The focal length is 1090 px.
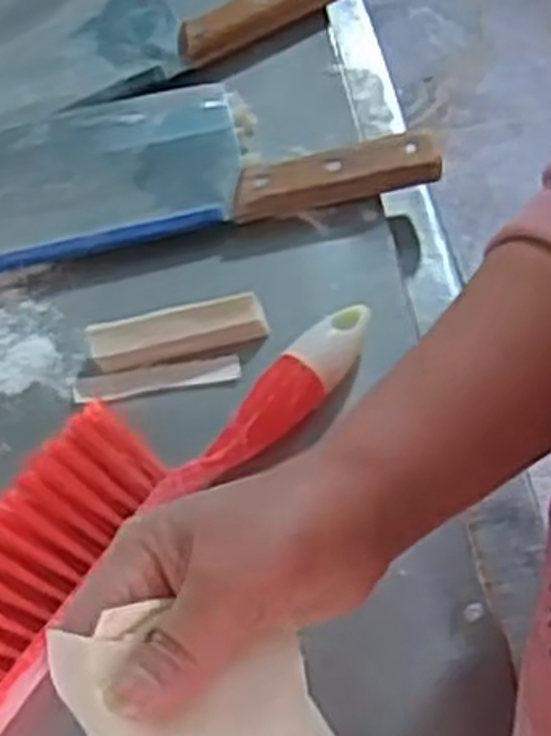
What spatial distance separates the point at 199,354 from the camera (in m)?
0.598

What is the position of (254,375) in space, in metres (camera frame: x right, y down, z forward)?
(-0.011, 0.004, 0.594)

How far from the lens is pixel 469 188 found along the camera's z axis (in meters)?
1.723

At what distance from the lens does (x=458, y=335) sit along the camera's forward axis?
1.321 ft

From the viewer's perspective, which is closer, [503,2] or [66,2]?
[66,2]

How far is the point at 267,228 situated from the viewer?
0.637 metres

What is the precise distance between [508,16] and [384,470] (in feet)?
5.487

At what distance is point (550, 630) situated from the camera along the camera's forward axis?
14.54 inches

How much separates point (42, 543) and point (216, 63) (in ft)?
1.101

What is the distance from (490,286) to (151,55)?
36.6 centimetres

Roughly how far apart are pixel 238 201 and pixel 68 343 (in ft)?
0.410

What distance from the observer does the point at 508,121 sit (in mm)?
1790

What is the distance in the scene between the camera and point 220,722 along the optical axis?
355 millimetres

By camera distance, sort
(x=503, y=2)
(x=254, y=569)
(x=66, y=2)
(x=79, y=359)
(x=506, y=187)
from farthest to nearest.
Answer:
1. (x=503, y=2)
2. (x=506, y=187)
3. (x=66, y=2)
4. (x=79, y=359)
5. (x=254, y=569)

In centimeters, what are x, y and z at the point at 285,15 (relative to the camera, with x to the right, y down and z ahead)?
(0.6, -22.3, 69.5)

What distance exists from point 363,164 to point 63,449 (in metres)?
0.240

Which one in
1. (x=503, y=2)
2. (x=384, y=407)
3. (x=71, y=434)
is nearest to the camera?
(x=384, y=407)

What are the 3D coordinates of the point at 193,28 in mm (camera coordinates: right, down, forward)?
(-51, -211, 682)

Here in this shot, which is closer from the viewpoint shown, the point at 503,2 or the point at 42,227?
the point at 42,227

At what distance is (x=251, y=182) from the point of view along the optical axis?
0.622 meters

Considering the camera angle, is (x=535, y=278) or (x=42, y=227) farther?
(x=42, y=227)

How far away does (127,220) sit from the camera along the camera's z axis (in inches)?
24.64

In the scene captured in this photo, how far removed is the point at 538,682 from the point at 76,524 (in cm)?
23.8
